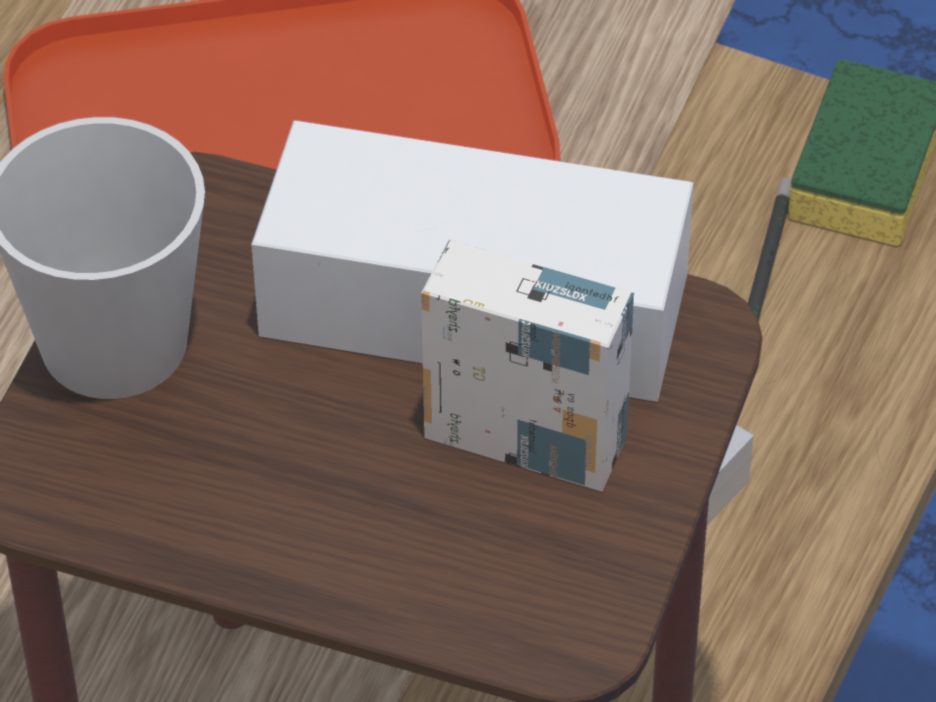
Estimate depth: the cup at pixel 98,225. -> 1.28 m
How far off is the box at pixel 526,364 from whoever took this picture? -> 1.20 m
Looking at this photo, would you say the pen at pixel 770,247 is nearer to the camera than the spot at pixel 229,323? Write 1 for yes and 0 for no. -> 0
